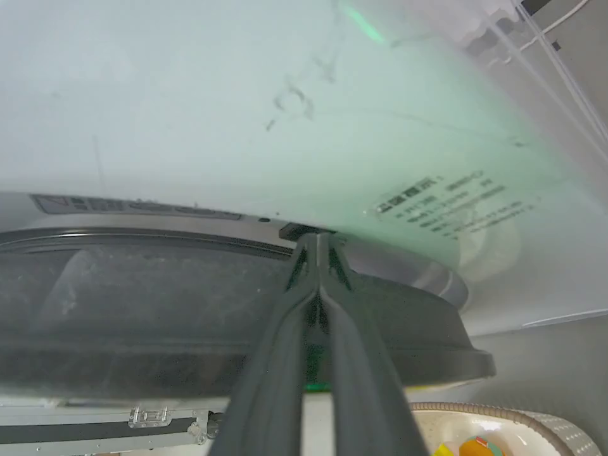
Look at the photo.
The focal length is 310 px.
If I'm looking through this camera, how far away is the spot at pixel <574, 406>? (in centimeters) I'd say 39.2 centimeters.
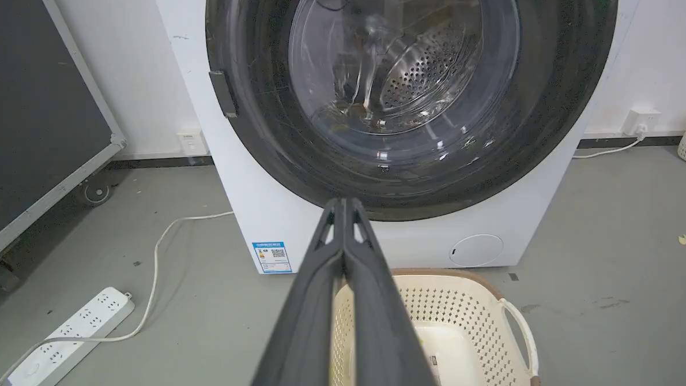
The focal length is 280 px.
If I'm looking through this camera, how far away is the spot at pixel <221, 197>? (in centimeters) I'd say 97.2 centimeters.
